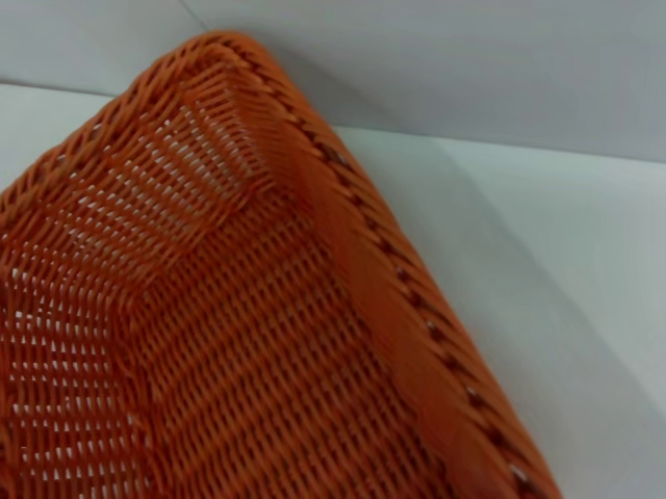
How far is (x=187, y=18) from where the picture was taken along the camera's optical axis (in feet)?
1.02

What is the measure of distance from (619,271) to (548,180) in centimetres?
5.4

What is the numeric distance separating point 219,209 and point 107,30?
0.393ft

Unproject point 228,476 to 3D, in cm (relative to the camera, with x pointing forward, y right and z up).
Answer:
(30.3, -5.3, -10.8)

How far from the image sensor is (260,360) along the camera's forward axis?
31.8 centimetres

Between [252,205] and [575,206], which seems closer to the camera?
[575,206]

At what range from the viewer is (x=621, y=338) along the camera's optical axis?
252mm

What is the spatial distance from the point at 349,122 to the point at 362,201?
0.409 feet

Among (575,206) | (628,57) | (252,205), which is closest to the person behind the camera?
(628,57)

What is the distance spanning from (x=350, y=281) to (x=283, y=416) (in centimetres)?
7.2

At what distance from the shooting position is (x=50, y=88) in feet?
1.71

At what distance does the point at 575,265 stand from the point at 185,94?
0.20 metres

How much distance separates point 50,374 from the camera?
12.54 inches

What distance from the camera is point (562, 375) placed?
0.26 meters

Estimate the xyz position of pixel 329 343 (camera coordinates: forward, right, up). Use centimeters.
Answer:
(30.6, -0.5, -4.5)

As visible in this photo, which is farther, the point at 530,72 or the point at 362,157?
the point at 362,157

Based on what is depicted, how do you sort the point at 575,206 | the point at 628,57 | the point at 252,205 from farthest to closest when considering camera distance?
the point at 252,205 > the point at 575,206 > the point at 628,57

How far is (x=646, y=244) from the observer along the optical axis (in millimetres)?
262

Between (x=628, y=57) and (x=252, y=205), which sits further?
(x=252, y=205)

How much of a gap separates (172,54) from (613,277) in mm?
224

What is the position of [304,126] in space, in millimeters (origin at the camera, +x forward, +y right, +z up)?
(268, -15, 53)

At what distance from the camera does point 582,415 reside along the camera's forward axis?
248mm

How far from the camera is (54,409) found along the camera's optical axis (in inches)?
12.15
